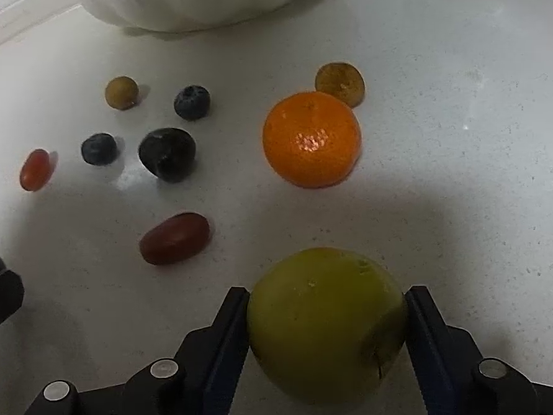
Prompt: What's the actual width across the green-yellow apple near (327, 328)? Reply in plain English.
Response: Roughly 0.04 m.

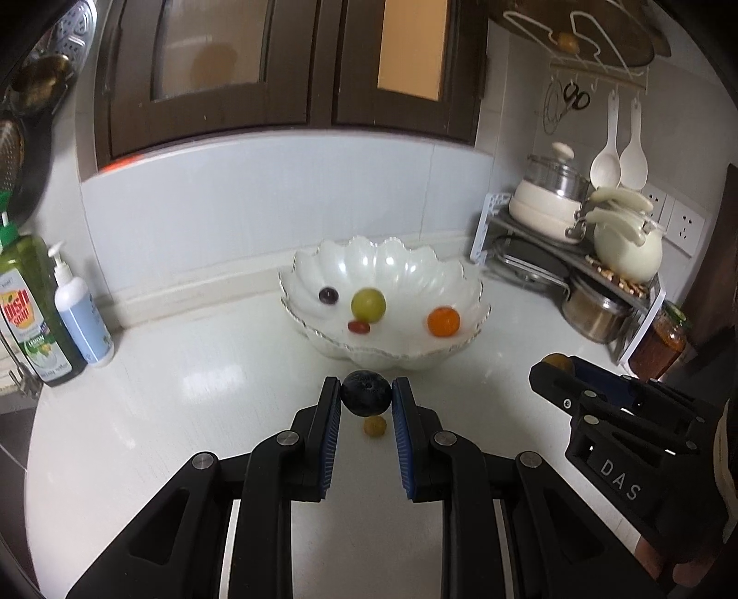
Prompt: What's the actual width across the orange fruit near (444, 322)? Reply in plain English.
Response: Roughly 0.05 m.

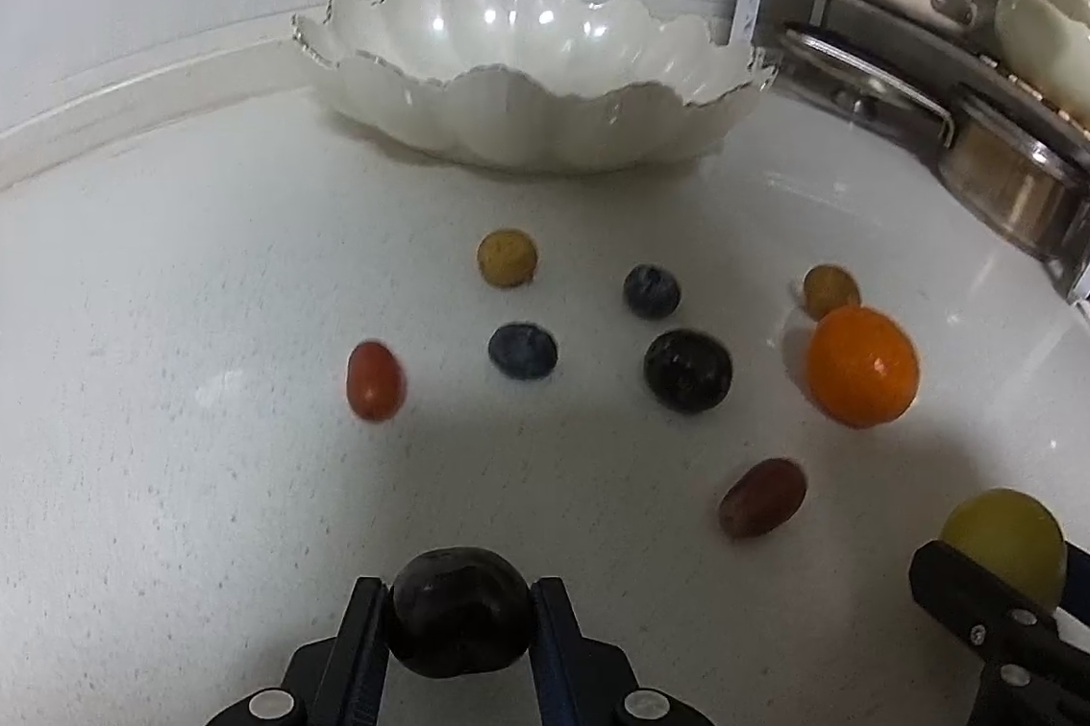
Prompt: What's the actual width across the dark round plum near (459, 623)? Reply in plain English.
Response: Roughly 0.03 m.

